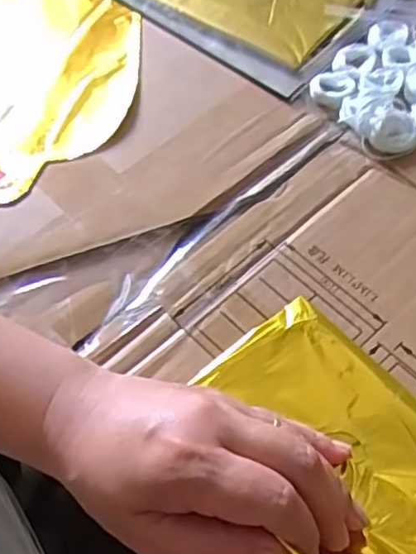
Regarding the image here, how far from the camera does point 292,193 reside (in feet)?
1.303

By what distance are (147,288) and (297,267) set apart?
8.5cm

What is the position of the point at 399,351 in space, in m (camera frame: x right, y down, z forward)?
(0.101, 0.040, 0.337)

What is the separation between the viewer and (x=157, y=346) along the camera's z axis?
34.0 cm

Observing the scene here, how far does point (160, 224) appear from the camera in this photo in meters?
0.381

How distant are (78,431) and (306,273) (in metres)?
0.165

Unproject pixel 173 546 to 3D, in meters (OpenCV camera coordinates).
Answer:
(-0.014, 0.108, 0.246)

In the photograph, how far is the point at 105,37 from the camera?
467mm

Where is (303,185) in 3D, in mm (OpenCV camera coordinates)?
(58, -54, 401)

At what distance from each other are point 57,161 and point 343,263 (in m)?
0.185

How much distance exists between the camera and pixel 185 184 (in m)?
0.398

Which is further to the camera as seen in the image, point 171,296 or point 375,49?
point 375,49

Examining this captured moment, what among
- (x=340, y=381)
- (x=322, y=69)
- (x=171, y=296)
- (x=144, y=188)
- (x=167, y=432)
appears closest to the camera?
(x=167, y=432)

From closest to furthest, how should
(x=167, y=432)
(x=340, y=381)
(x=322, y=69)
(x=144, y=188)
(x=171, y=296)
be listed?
1. (x=167, y=432)
2. (x=340, y=381)
3. (x=171, y=296)
4. (x=144, y=188)
5. (x=322, y=69)

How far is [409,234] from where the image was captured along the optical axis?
38.0 centimetres

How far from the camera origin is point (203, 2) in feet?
1.613

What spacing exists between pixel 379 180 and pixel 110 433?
24.1 centimetres

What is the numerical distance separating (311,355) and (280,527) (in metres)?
0.110

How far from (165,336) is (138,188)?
0.101m

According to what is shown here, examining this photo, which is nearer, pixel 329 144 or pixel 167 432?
pixel 167 432

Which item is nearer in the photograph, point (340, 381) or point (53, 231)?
point (340, 381)

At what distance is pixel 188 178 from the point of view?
1.317ft

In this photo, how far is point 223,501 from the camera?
231mm
